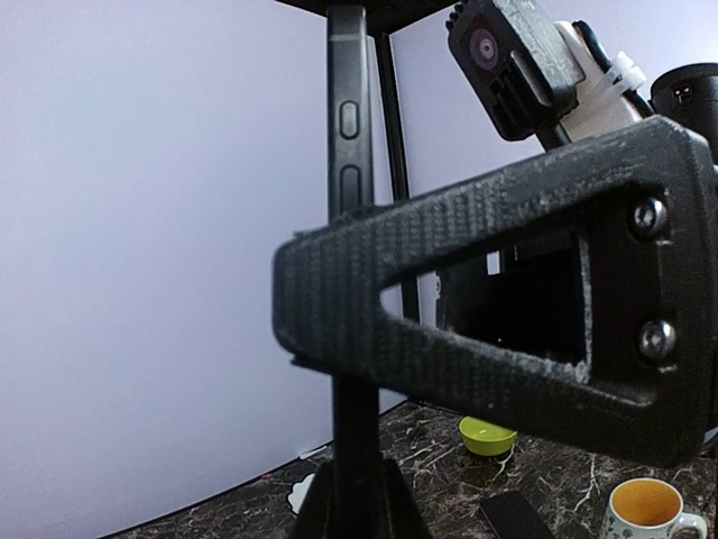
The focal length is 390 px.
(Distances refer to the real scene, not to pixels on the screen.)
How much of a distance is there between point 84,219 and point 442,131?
2.448ft

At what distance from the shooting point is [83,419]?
44.7cm

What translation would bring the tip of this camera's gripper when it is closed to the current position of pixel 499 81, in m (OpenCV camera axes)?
(0.052, -0.123, 0.029)

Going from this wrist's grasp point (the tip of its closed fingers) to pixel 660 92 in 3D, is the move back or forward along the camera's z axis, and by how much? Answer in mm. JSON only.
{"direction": "forward", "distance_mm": 28}

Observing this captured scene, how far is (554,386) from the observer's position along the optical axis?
5.6 cm

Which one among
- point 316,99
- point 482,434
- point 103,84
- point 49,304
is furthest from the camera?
point 316,99

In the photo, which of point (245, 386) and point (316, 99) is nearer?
point (245, 386)

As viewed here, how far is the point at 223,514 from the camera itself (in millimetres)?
510

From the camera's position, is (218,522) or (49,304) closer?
(49,304)

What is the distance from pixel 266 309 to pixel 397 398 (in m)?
0.440

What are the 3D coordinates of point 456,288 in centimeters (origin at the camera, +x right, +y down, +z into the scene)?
(3.7, 0.6, 13.1)

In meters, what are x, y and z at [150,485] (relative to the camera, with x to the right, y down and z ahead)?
(-0.326, 0.351, 0.506)

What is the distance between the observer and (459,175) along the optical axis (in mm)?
825

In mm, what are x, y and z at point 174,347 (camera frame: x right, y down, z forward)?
(-279, 121, 561)

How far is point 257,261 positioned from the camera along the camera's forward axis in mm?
672

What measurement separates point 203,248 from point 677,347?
63.0 cm

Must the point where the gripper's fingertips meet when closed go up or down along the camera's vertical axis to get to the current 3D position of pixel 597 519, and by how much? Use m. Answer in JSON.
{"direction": "down", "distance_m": 0.294}

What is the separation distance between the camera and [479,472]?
1.882ft

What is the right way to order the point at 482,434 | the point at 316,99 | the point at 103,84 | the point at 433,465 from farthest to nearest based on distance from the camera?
1. the point at 316,99
2. the point at 482,434
3. the point at 433,465
4. the point at 103,84

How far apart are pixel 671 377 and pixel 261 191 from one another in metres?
0.686

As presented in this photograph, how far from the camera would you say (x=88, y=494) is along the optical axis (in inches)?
16.95

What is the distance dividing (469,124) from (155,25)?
0.666 metres

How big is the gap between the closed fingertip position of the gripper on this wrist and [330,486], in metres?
0.020

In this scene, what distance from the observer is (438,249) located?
0.188 ft

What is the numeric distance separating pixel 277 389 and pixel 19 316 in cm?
46.6

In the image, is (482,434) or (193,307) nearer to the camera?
(193,307)

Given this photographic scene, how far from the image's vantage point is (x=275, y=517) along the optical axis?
50.8cm
